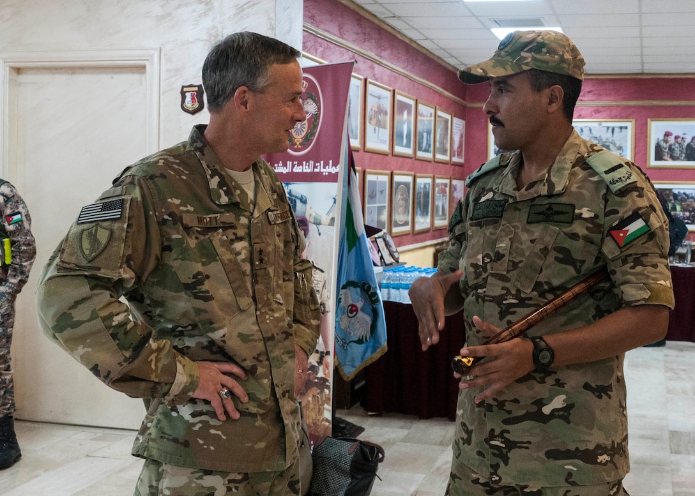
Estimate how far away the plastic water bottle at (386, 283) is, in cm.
548.0
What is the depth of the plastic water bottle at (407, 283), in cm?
554.5
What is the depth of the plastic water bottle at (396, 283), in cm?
538.3
